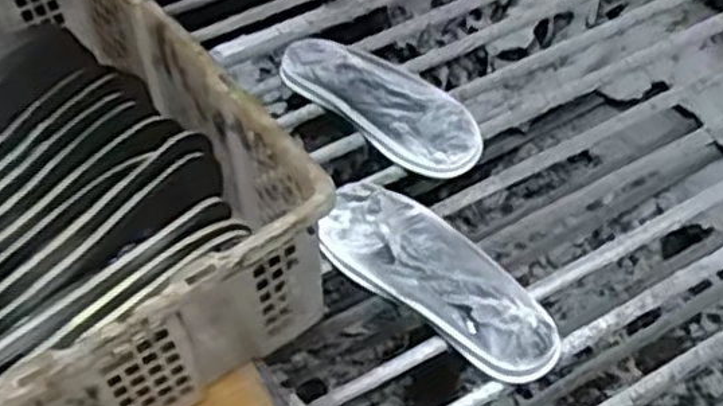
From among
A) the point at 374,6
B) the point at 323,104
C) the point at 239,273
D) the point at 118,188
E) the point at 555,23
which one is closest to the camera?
the point at 239,273

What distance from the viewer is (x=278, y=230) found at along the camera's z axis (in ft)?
2.087

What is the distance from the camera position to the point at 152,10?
32.23 inches

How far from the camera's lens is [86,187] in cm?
77.0

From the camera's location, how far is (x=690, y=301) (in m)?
1.191

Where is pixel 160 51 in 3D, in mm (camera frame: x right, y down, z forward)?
(-181, -136, 830)

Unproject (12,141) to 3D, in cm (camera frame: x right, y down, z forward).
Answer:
(-30.8, -5.4, 81.8)

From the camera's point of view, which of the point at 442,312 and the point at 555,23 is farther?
the point at 555,23

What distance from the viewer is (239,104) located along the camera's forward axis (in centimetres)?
73.0

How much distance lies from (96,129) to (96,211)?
90 mm

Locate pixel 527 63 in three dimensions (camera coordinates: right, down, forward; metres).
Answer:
(0.196, -0.165, 1.076)

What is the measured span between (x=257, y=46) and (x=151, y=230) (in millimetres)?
463

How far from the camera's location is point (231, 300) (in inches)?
26.79

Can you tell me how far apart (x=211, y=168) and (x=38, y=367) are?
24.8cm

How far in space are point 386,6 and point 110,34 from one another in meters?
0.360

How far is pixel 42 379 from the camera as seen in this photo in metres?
0.575

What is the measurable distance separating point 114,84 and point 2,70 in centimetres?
13.0

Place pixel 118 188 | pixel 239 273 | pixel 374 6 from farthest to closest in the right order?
1. pixel 374 6
2. pixel 118 188
3. pixel 239 273

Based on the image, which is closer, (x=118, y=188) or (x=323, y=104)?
(x=118, y=188)

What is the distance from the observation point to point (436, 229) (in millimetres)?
862

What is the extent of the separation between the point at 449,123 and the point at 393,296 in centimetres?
21.6

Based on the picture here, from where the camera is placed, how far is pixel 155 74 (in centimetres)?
84.7

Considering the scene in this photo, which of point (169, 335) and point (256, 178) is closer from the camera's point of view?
point (169, 335)
